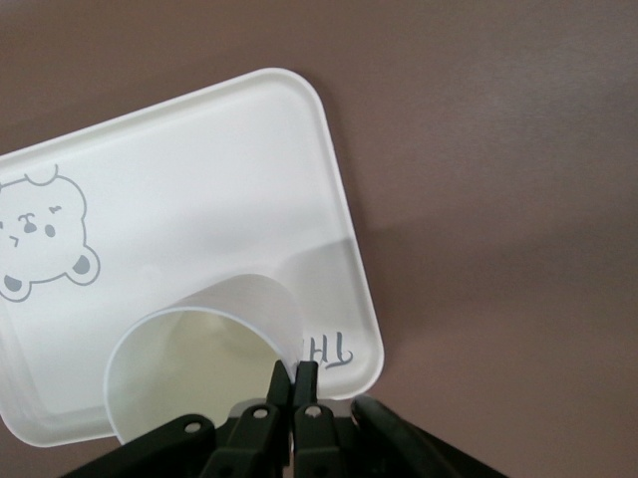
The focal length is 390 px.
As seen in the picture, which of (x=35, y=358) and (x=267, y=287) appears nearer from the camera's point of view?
(x=267, y=287)

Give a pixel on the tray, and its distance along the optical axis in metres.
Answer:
(198, 208), 0.263 metres

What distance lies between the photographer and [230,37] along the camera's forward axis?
0.801 ft

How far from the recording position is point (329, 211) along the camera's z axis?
251mm

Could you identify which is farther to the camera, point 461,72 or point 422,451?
point 461,72

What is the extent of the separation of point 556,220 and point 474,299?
0.07 m

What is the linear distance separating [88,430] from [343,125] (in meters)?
0.30

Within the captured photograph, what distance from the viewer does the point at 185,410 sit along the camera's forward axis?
0.18 meters

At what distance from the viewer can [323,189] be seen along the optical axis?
249mm

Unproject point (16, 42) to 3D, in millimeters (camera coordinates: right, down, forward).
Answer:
(-208, -136, 262)

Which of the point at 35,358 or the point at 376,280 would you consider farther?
the point at 35,358

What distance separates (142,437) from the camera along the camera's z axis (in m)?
0.10

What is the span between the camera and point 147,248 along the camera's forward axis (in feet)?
0.90

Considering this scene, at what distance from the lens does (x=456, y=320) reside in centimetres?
25.5

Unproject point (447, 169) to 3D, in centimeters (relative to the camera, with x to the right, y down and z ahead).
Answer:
(7.9, -4.4, 24.1)

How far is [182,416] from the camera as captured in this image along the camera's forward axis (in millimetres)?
112

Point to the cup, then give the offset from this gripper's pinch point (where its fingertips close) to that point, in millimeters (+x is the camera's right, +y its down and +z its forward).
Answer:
(194, 363), offset (-55, 4, 35)

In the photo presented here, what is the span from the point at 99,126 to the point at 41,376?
20.6 cm

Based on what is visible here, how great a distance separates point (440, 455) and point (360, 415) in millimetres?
28
